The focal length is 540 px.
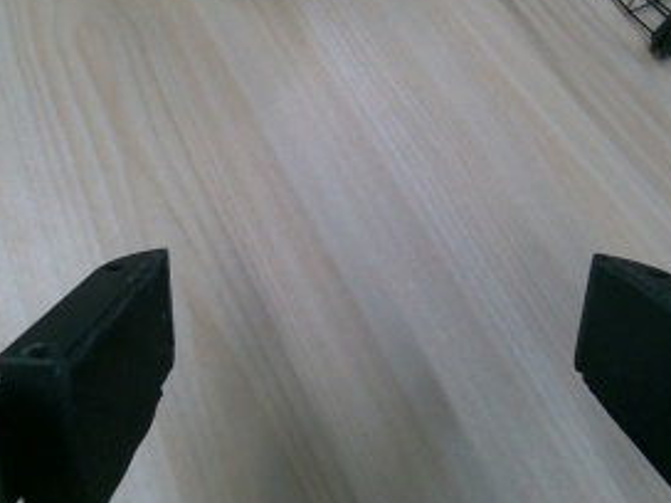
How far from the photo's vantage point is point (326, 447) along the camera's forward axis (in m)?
0.13

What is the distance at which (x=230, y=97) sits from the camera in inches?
6.47

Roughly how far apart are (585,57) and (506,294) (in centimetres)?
9.2

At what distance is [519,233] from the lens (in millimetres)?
157

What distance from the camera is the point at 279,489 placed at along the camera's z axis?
128 millimetres

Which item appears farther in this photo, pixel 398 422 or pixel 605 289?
pixel 398 422

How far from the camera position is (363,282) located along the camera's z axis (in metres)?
0.15

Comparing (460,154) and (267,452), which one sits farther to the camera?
(460,154)

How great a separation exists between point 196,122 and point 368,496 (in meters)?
0.11

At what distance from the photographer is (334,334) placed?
142 mm

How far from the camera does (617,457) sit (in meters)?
0.14

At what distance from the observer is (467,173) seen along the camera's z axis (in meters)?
0.16

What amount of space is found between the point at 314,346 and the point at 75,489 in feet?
0.26

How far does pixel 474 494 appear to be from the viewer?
0.13m

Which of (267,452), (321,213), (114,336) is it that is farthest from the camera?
(321,213)

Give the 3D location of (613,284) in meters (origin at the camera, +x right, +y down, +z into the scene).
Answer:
(0.045, 0.005, 0.088)

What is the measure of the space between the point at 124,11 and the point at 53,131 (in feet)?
0.16

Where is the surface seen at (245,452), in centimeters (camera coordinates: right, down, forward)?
(-2.2, 4.9, 13.1)

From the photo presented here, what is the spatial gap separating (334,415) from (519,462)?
0.05 metres

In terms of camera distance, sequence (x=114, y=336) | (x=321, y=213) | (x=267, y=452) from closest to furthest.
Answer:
(x=114, y=336), (x=267, y=452), (x=321, y=213)

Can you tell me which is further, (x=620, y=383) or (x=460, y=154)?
(x=460, y=154)

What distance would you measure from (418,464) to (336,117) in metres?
0.10

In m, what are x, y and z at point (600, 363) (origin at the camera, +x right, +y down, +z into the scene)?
(0.045, 0.019, 0.092)
